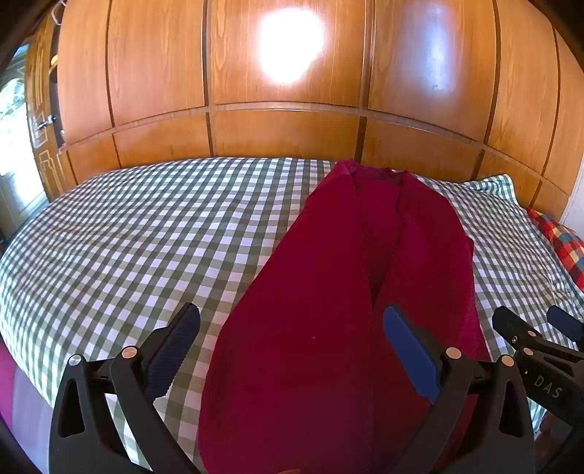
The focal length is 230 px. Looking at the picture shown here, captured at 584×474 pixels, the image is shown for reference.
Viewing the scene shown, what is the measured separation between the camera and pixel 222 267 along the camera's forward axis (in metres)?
0.253

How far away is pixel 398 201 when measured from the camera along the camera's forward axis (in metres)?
0.317

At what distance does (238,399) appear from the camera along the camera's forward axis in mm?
119

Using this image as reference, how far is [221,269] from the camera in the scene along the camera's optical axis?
0.251m

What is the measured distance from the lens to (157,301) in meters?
0.212

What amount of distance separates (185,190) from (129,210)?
0.386 ft

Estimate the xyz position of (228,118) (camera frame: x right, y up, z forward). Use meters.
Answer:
(-0.152, 0.312, 0.485)

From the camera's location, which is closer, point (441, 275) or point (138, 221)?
point (441, 275)

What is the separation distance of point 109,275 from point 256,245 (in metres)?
0.214

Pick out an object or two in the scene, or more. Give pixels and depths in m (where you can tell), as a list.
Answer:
- bright window [11, 120]
- wooden wardrobe wall [285, 120]: 0.493 m
- green-and-white checked bed [146, 237]: 0.287 m
- dark red garment [329, 292]

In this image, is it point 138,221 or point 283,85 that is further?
point 283,85

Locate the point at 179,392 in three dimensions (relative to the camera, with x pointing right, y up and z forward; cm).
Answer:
(-9.3, -12.8, 14.2)

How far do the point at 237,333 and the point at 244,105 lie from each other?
0.507 meters

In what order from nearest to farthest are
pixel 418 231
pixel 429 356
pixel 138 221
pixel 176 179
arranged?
pixel 429 356, pixel 418 231, pixel 138 221, pixel 176 179

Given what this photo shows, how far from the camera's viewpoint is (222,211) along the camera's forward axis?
0.337 meters

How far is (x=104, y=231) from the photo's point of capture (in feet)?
0.953

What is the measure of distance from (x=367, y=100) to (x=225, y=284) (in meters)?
0.511

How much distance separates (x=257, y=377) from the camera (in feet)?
0.430
